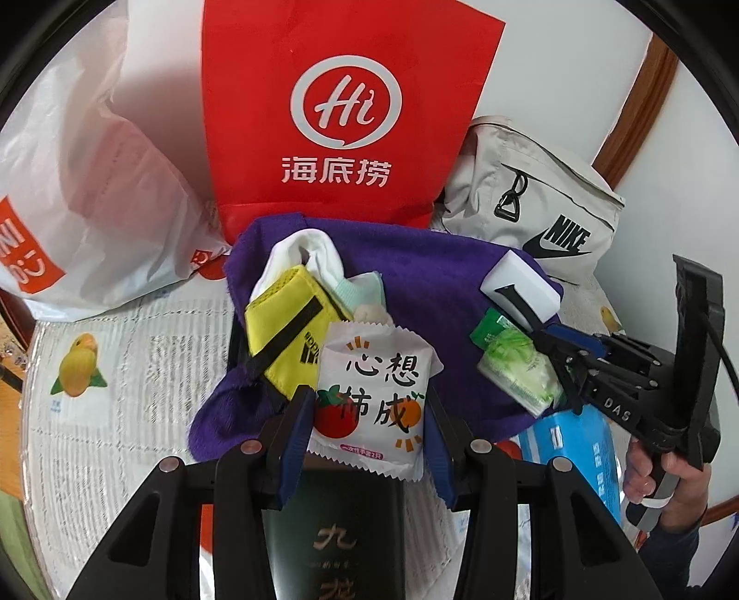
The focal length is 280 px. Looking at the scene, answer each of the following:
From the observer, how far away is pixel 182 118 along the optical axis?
206 millimetres

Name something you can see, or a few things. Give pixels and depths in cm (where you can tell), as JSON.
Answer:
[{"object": "dark green box", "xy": [333, 531], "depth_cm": 11.2}, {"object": "red paper bag", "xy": [342, 106], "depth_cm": 17.0}, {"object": "white plastic bag", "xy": [83, 185]}, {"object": "white snack packet", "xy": [370, 397], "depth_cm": 11.0}]

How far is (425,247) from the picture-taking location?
0.973 ft

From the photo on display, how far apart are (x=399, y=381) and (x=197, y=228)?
249mm

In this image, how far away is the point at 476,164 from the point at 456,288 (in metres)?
0.153

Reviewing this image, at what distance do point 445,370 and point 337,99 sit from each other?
24.0 centimetres

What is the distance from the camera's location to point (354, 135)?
19.5 cm

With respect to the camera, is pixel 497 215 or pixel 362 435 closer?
pixel 362 435

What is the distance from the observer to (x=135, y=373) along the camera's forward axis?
0.180 meters

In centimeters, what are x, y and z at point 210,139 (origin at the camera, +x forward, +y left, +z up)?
(17.0, 12.4, 14.7)

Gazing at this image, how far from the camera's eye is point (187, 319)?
0.217 metres

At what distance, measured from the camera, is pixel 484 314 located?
11.07 inches

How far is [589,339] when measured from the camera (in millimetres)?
178

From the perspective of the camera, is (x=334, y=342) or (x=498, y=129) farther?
(x=498, y=129)

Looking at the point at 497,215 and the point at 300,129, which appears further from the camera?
the point at 497,215

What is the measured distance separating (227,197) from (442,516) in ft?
1.089

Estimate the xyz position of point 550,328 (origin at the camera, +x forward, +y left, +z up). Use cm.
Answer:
(20.9, -16.2, -0.7)

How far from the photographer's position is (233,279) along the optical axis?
0.653 ft
